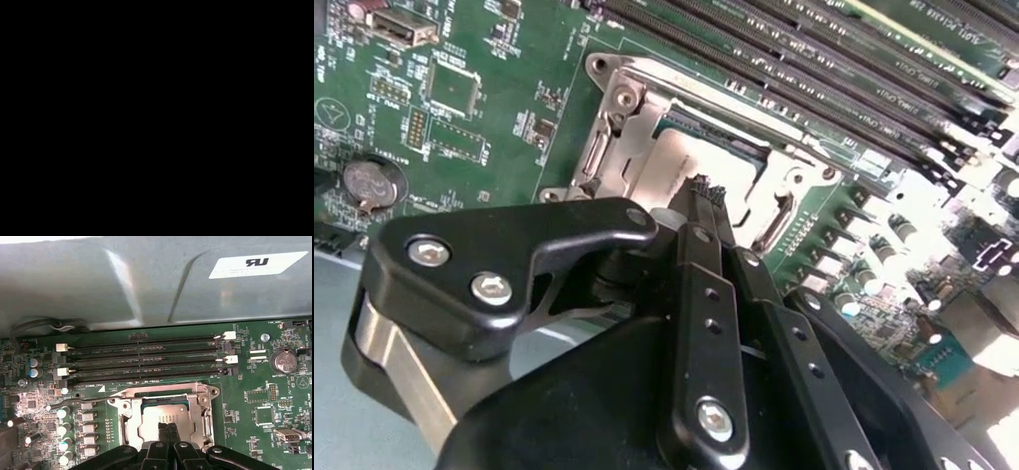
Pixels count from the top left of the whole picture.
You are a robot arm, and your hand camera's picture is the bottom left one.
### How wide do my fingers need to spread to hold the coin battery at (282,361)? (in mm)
Looks like 21 mm.

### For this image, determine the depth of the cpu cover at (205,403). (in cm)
Somewhere near 17.1 cm.

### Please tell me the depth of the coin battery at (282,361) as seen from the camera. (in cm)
Approximately 17.4 cm.

